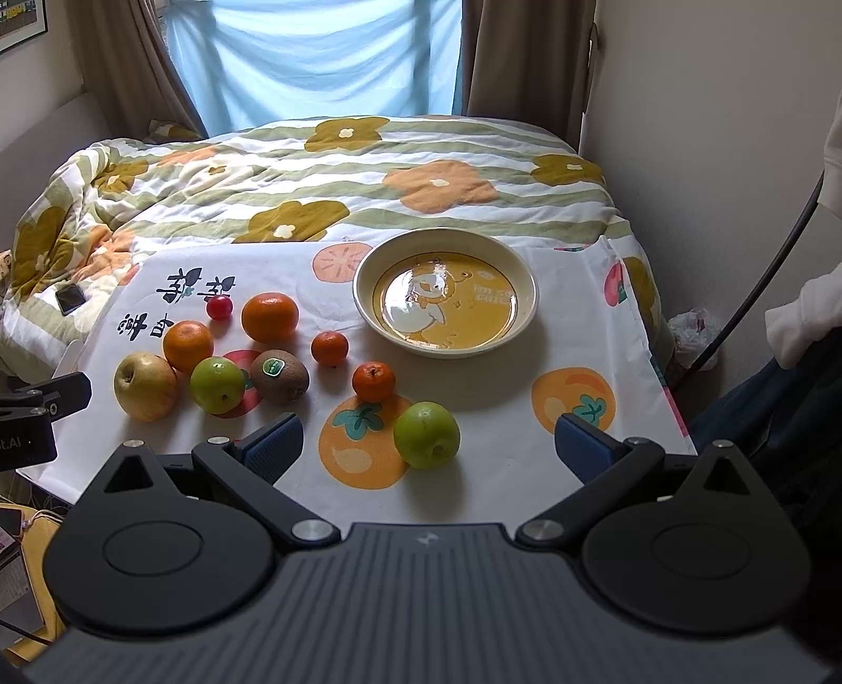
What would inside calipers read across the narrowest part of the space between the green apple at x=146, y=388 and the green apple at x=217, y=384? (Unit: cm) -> 2.1
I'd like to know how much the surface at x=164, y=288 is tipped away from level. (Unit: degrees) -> 0
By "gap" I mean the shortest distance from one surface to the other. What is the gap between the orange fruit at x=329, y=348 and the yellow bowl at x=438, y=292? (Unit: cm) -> 3.2
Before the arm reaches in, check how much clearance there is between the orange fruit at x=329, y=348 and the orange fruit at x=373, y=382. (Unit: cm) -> 2.8
